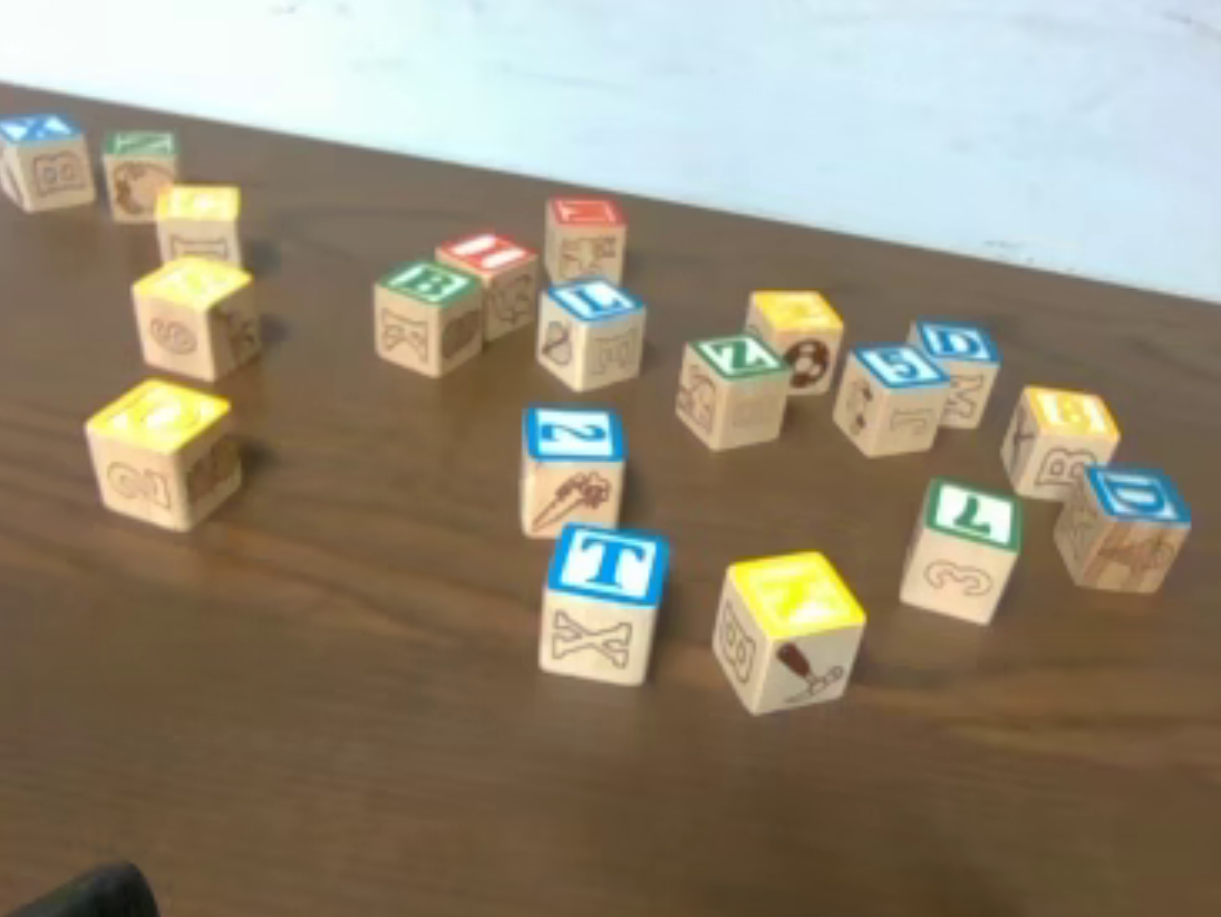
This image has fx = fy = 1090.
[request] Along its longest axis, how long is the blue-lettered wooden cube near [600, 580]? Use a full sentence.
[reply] The physical length of the blue-lettered wooden cube near [600, 580] comes to roughly 0.041 meters.
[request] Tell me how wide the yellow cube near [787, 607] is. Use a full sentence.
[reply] The real width of the yellow cube near [787, 607] is roughly 0.042 meters.
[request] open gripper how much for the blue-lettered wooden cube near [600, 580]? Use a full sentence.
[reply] A grasp on the blue-lettered wooden cube near [600, 580] requires a jaw opening of about 0.029 meters.
